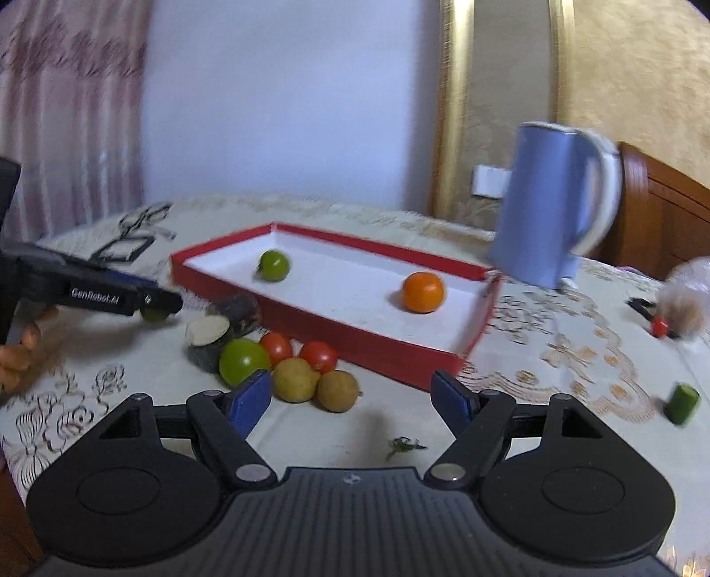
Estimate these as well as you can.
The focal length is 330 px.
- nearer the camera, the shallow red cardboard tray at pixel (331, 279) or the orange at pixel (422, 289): The orange
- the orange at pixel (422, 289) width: 4.2 centimeters
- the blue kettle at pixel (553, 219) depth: 38.0 centimeters
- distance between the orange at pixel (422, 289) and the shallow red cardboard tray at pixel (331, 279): 11.4 centimeters
